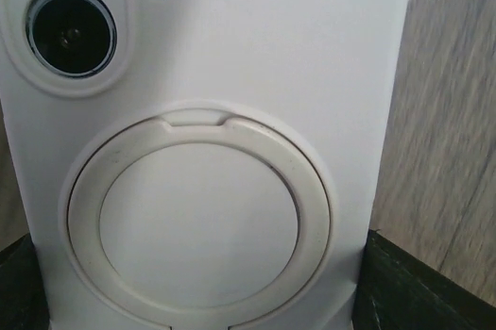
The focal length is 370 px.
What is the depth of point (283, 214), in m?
0.082
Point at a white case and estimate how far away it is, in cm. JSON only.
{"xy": [196, 178], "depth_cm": 7.9}
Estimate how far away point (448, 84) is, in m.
0.132
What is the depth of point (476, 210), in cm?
14.0
